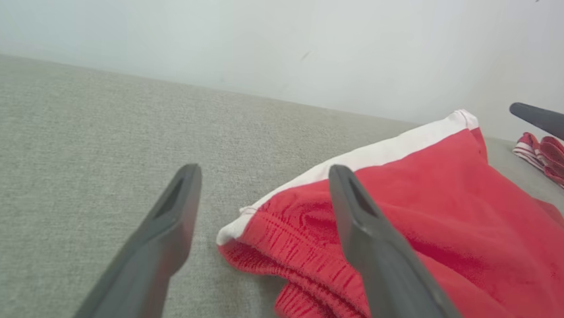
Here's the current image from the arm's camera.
farther one between pixel (236,18) and pixel (255,292)	Pixel (236,18)
pixel (129,104) camera depth	246 millimeters
measured depth of pixel (433,115)	690 millimeters
